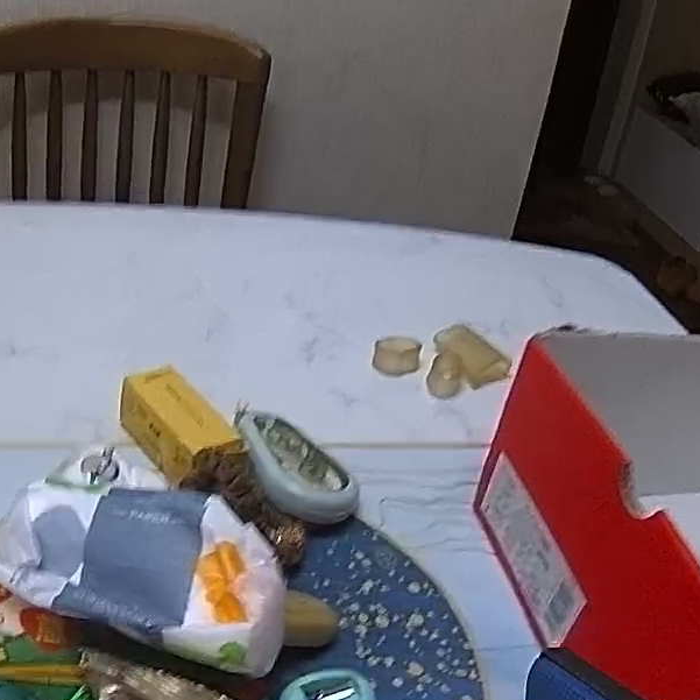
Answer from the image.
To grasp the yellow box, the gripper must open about 4.2 centimetres.
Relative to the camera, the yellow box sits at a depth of 44.5 centimetres.
